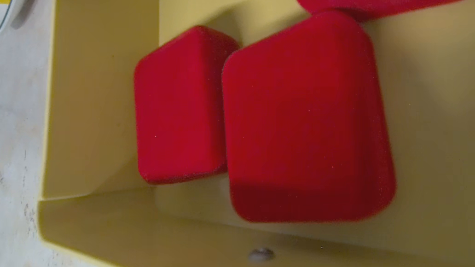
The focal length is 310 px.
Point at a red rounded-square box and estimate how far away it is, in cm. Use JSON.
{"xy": [305, 124], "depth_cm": 9.0}
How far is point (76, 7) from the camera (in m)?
0.14
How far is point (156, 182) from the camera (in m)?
0.14
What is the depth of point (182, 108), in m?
0.12
